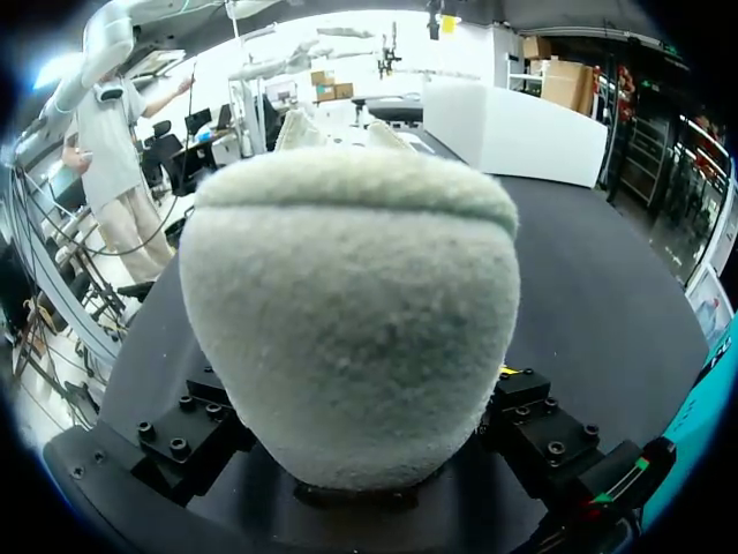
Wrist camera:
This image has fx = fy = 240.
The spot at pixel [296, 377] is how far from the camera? 4.1cm.
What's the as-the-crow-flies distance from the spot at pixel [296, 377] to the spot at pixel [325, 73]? 437.5cm.
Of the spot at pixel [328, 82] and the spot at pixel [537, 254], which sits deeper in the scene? The spot at pixel [328, 82].
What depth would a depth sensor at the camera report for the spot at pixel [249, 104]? 149.2cm.
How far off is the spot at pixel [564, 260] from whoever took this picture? 17.9cm.
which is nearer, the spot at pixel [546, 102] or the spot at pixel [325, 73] The spot at pixel [546, 102].
